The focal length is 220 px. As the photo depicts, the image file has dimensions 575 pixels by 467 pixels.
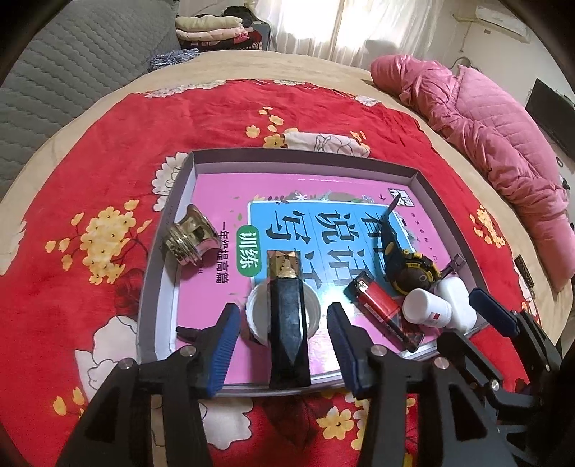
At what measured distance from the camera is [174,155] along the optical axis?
0.232 metres

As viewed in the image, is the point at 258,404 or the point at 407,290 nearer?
the point at 258,404

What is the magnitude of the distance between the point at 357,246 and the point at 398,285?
0.053 metres

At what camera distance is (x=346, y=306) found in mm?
163

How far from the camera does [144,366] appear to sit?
0.210ft

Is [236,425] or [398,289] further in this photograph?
[398,289]

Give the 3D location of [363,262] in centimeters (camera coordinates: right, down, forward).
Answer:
(7.1, 1.0, 18.9)

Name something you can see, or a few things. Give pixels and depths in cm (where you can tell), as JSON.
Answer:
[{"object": "pink book", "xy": [216, 187], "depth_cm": 21.8}, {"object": "red floral blanket", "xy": [108, 144]}, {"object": "white round lid", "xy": [259, 316], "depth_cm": 13.8}, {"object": "shallow tray", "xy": [424, 187], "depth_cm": 25.0}, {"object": "metal threaded fitting", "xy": [191, 234], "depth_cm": 14.2}]

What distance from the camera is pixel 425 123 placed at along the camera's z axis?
1.893ft

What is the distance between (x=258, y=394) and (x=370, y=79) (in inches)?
55.89

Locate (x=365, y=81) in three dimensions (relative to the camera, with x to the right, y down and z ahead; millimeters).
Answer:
(404, -851, 810)

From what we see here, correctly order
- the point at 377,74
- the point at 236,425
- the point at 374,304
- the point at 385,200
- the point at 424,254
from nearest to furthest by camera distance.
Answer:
the point at 236,425, the point at 374,304, the point at 424,254, the point at 385,200, the point at 377,74

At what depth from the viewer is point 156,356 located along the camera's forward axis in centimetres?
11.1

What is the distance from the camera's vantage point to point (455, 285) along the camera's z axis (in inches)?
6.45

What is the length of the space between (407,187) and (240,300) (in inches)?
10.69

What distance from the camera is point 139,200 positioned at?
19.4cm

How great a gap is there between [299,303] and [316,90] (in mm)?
578

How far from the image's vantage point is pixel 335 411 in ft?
0.412
